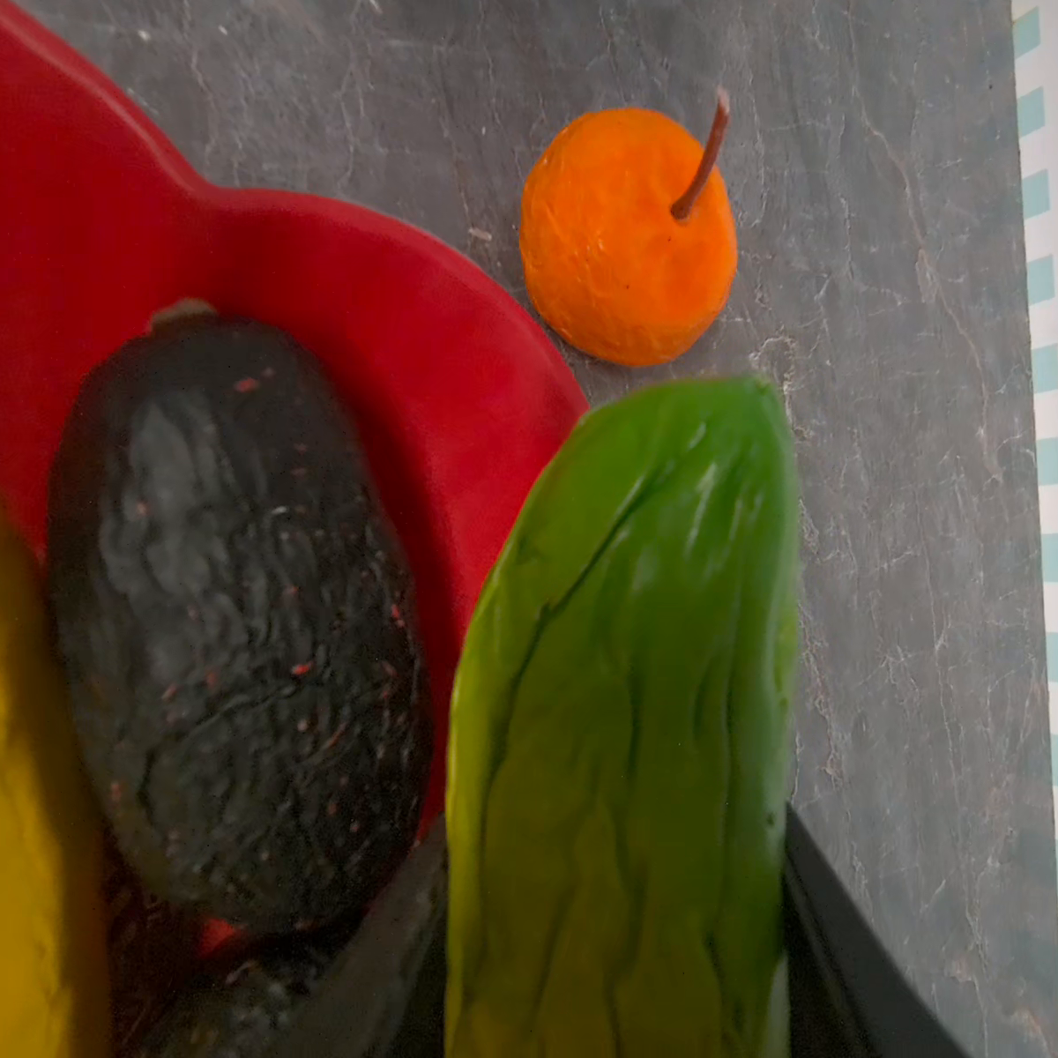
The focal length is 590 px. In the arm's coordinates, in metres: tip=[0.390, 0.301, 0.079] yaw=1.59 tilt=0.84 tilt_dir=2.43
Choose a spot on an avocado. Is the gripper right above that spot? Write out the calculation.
Avocado: at (226, 563)
Spot straight below the gripper: (607, 842)
Error right in the picture ≈ -0.052 m
Error up in the picture ≈ 0.041 m
Picture right, in the arm's axes = (cos(yaw), sin(yaw)) = (cos(1.59), sin(1.59)) = (-0.019, 1.000)
Picture up, in the arm's axes = (-sin(yaw), cos(yaw)) = (-1.000, -0.019)
Move = error right × picture right + error up × picture up = -0.052 × (-0.019, 1.000) + 0.041 × (-1.000, -0.019) = (-0.040, -0.053) m
New position = tip + move = (0.390, 0.301) + (-0.040, -0.053) = (0.350, 0.248) m
Distance to move = √((-0.040)² + (-0.053)²) = 0.066 m
Lined up (within 0.02 m)? 0.066 ≥ 0.02, so no
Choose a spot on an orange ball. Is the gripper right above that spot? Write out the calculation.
Orange ball: at (631, 273)
Spot straight below the gripper: (607, 842)
Error right in the picture ≈ 0.029 m
Error up in the picture ≈ 0.110 m
Picture right, in the arm's axes = (cos(yaw), sin(yaw)) = (cos(1.59), sin(1.59)) = (-0.019, 1.000)
Picture up, in the arm's axes = (-sin(yaw), cos(yaw)) = (-1.000, -0.019)
Move = error right × picture right + error up × picture up = 0.029 × (-0.019, 1.000) + 0.110 × (-1.000, -0.019) = (-0.111, 0.027) m
New position = tip + move = (0.390, 0.301) + (-0.111, 0.027) = (0.279, 0.328) m
Distance to move = √((-0.111)² + 0.027²) = 0.114 m
Lined up (within 0.02 m)? 0.114 ≥ 0.02, so no
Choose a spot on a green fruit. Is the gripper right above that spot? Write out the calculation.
Green fruit: at (631, 644)
Spot straight below the gripper: (607, 842)
Error right in the picture ≈ -0.012 m, after correcting for the viewing angle (in raw pixels, the point is right of the landing spot)
Error up in the picture ≈ 0.031 m
Picture right, in the arm's axes = (cos(yaw), sin(yaw)) = (cos(1.59), sin(1.59)) = (-0.019, 1.000)
Picture up, in the arm's axes = (-sin(yaw), cos(yaw)) = (-1.000, -0.019)
Move = error right × picture right + error up × picture up = -0.012 × (-0.019, 1.000) + 0.031 × (-1.000, -0.019) = (-0.031, -0.013) m
New position = tip + move = (0.390, 0.301) + (-0.031, -0.013) = (0.359, 0.288) m
Distance to move = √((-0.031)² + (-0.013)²) = 0.034 m
Lined up (within 0.02 m)? 0.034 ≥ 0.02, so no
